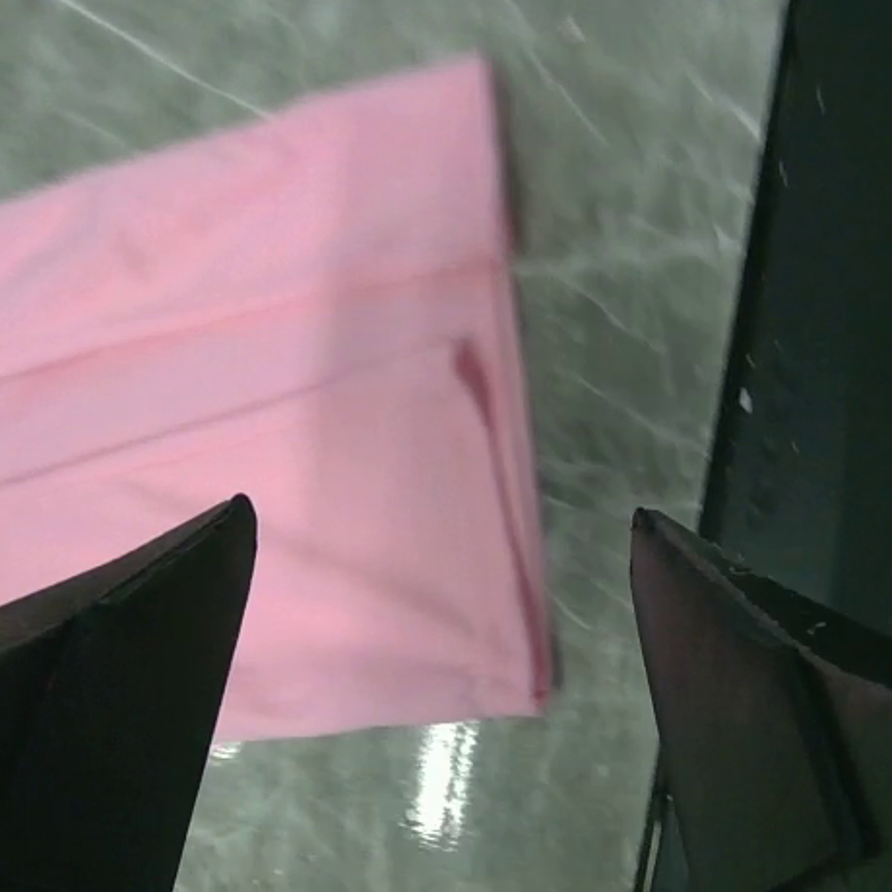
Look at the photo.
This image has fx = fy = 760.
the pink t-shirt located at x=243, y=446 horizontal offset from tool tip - Left by 8.6 cm.
